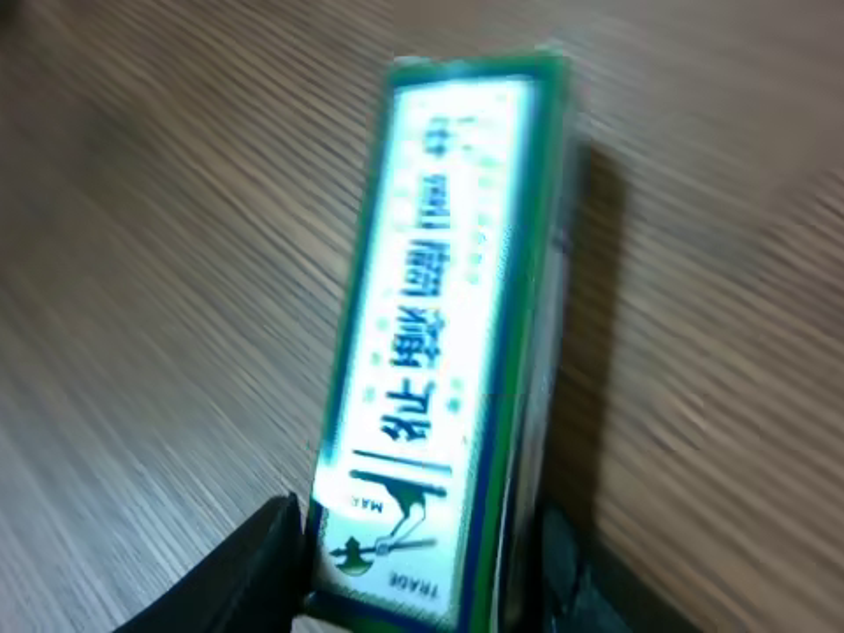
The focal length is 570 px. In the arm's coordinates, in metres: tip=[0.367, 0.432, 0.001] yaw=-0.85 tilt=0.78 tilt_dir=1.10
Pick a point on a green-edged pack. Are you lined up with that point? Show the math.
Green-edged pack: at (440, 299)
Where the gripper would land if lowered straight down: (415, 524)
Error right in the image ≈ 0.010 m
Error up in the image ≈ 0.033 m
Image right, in the arm's axes = (cos(yaw), sin(yaw)) = (cos(-0.85), sin(-0.85)) = (0.660, -0.751)
Image up, in the arm's axes = (-sin(yaw), cos(yaw)) = (0.751, 0.660)
Move = error right × image right + error up × image up = 0.010 × (0.660, -0.751) + 0.033 × (0.751, 0.660) = (0.031, 0.014) m
Target = tip + move = (0.367, 0.432) + (0.031, 0.014) = (0.398, 0.446) m
Length of the move = √(0.031² + 0.014²) = 0.034 m
Lined up (within 0.02 m)? 0.034 ≥ 0.02, so no
